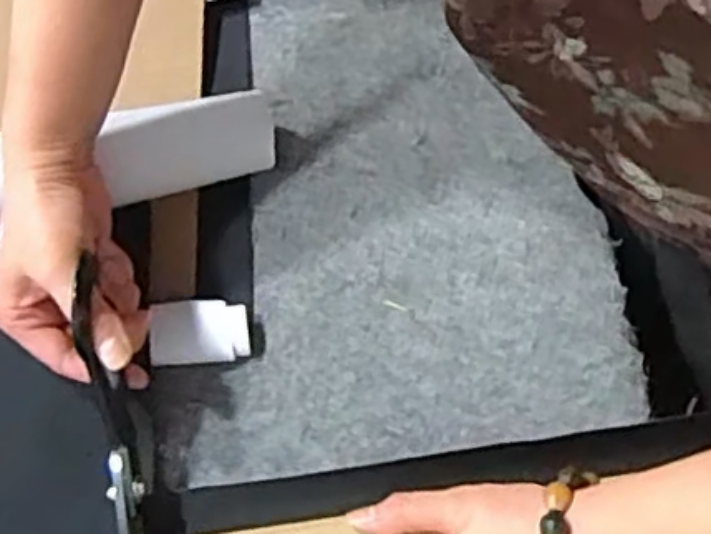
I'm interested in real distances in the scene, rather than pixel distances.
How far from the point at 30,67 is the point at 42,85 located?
0.070 feet

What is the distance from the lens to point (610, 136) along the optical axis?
308 mm

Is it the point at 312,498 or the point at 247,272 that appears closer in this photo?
the point at 312,498

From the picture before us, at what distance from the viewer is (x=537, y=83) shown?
1.008 ft

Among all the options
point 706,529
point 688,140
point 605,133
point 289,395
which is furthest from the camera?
point 289,395

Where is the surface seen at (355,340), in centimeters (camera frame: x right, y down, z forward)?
(0.0, 4.5, 56.8)

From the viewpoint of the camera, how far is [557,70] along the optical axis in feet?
0.961

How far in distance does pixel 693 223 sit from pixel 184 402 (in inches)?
13.00

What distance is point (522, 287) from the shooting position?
1.880ft

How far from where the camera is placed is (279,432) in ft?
1.785

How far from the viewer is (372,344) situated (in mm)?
566

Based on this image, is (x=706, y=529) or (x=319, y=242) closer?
(x=706, y=529)

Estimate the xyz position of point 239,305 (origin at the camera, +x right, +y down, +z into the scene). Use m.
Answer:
(-0.071, 0.024, 0.568)

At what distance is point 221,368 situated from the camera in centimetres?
56.6

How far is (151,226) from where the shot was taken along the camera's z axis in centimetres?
59.2

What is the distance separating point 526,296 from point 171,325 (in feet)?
0.704

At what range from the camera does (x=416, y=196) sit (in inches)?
24.11

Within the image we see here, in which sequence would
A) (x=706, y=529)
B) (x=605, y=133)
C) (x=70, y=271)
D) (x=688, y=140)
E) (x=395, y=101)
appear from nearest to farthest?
(x=688, y=140), (x=605, y=133), (x=706, y=529), (x=70, y=271), (x=395, y=101)

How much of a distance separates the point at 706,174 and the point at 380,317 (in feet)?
1.022

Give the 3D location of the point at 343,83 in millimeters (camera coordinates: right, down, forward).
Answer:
(-8, -130, 663)

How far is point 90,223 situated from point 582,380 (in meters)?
0.292

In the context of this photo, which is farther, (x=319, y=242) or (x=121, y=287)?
(x=319, y=242)
